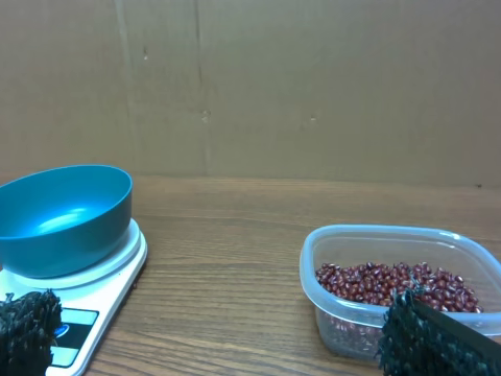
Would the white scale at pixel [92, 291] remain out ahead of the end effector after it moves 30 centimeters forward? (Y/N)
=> N
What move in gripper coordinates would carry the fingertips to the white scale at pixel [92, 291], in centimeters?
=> 13.5 left, 16.7 down and 19.4 forward
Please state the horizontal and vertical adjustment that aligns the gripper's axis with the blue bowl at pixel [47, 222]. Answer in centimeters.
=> 22.5 left and 14.7 down
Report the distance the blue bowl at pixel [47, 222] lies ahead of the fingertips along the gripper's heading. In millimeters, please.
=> 295
